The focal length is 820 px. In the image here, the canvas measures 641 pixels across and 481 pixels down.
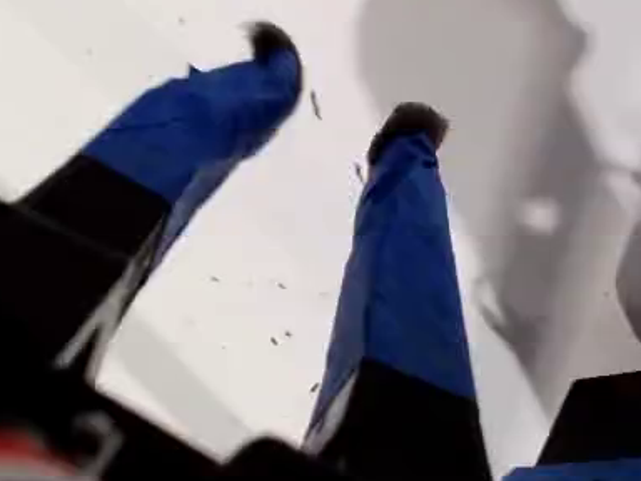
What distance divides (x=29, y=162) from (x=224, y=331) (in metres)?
0.118

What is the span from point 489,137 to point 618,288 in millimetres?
65

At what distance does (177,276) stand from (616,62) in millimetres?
202

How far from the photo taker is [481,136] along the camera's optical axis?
0.893ft

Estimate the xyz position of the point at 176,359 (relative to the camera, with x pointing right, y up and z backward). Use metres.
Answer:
(-0.064, -0.053, -0.375)

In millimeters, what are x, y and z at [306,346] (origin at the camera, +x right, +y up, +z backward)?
(-6, -43, -337)

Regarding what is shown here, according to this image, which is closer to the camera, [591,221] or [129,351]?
[591,221]

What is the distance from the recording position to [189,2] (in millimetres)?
309

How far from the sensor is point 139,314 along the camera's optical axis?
1.234 ft

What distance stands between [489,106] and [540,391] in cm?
10.4

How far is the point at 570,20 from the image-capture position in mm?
246

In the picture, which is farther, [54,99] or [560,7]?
[54,99]

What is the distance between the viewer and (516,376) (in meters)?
0.296

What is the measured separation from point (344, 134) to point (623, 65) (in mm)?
101

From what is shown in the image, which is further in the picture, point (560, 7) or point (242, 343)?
point (242, 343)

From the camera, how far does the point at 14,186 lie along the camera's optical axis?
0.387 metres

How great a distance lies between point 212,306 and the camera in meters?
0.355

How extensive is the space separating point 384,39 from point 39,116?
6.68 inches

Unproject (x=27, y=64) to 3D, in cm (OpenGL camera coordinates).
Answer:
(-12.6, 7.6, -35.8)

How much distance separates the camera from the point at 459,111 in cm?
27.3

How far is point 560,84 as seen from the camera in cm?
25.4
